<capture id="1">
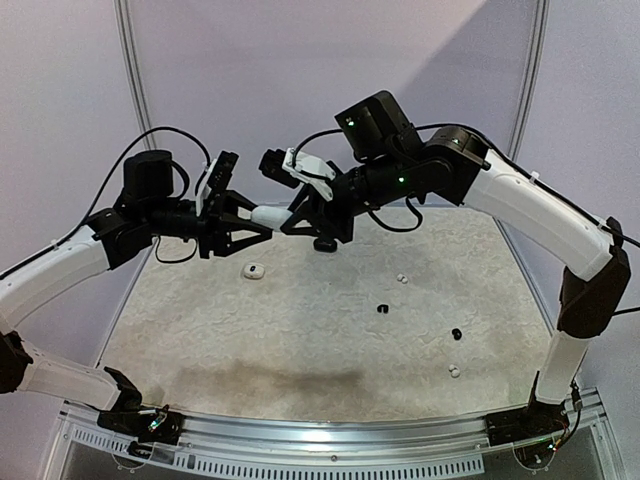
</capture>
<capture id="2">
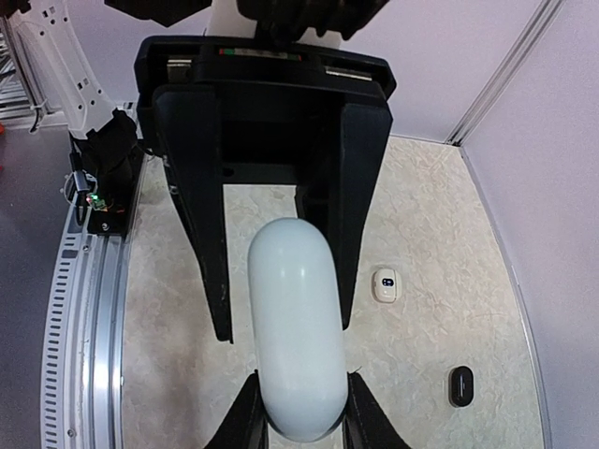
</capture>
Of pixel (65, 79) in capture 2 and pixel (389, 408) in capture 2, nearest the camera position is pixel (65, 79) in capture 2.
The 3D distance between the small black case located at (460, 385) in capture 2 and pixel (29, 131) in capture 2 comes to 953mm.
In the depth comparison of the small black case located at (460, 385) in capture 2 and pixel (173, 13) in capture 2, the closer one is pixel (173, 13) in capture 2.
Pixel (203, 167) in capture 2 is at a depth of 90mm.
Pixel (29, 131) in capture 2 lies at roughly 495mm from the camera.
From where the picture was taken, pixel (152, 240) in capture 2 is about 452mm away.
